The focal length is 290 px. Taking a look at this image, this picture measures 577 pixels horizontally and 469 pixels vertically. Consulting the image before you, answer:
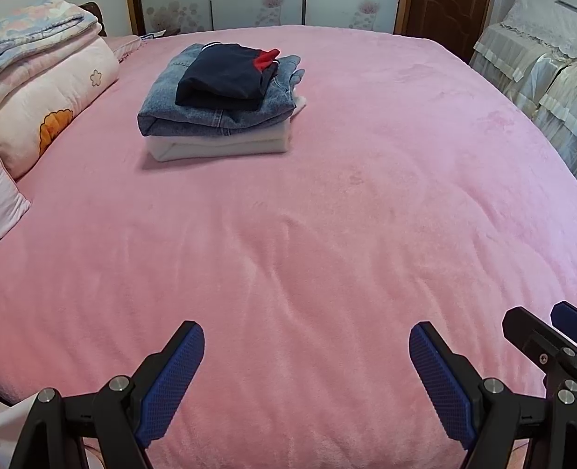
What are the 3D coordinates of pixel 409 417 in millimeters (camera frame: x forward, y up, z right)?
(228, -184, 120)

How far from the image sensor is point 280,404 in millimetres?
246

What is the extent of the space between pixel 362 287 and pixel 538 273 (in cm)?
30.6

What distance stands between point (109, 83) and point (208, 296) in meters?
1.006

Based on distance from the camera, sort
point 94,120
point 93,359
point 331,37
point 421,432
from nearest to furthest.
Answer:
point 421,432
point 93,359
point 94,120
point 331,37

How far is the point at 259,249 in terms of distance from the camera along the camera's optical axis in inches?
14.23

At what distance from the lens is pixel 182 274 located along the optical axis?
33.8 centimetres

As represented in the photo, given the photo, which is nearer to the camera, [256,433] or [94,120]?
[256,433]

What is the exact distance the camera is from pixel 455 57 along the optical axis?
100.9 cm

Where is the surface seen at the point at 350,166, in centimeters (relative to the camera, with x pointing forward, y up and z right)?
(46.4, 11.3, 10.2)

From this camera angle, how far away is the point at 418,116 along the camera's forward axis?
0.589 m

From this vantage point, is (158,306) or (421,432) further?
(158,306)

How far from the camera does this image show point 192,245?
0.368m

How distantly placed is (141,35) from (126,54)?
102.7 cm

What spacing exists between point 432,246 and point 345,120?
13.18 inches

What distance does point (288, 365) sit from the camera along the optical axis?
272 mm

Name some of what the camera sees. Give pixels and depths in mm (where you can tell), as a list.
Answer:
- pink plush bed cover (328,235): 373 mm
- smaller dark navy folded garment (223,81)
- cream-white folded garment (221,146): 470 mm
- folded pastel floral quilt (39,53)

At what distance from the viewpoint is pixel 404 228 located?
381 mm
